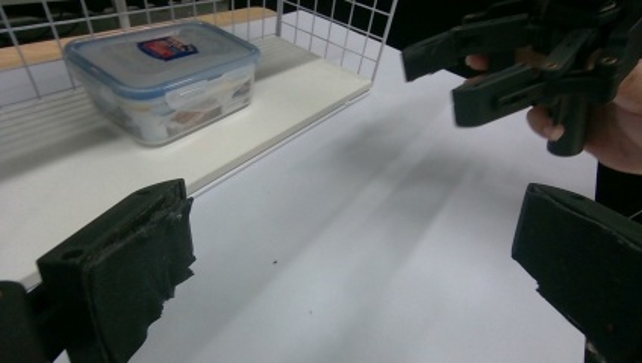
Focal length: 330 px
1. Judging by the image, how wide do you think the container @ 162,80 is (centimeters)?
12.2 centimeters
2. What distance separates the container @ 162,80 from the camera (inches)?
8.6 inches
